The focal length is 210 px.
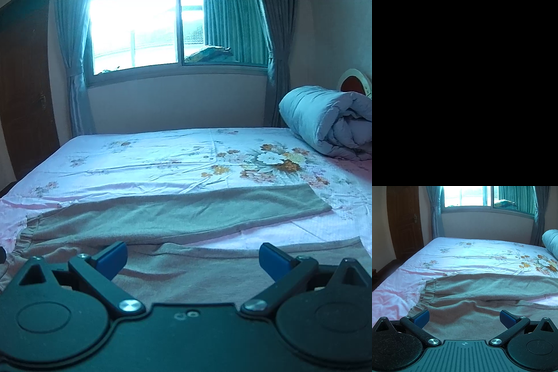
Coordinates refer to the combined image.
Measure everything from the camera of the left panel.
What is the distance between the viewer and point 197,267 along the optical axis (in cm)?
37.3

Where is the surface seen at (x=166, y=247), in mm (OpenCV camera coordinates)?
(-40, 123, 411)

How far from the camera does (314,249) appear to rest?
1.205 ft

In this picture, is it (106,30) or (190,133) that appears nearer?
(190,133)

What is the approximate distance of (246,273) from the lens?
1.146ft

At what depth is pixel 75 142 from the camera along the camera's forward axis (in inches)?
49.53

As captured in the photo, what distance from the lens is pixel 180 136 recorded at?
117.3 centimetres

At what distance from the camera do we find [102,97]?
5.363ft

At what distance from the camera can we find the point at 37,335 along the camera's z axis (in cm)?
3.5

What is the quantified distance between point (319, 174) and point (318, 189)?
0.12 meters

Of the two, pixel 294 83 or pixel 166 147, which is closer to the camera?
pixel 166 147

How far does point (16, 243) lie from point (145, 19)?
196.6 cm

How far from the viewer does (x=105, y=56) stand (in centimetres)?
161.8

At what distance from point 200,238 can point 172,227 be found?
7.5 centimetres

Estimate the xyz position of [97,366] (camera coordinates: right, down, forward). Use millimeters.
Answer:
(-21, 40, 32)

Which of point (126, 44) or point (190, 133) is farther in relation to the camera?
point (126, 44)

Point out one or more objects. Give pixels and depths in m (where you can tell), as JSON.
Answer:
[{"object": "rolled grey-blue duvet", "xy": [336, 120], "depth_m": 0.724}, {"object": "window", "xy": [153, 33]}]

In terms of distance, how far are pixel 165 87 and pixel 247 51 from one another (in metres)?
1.83
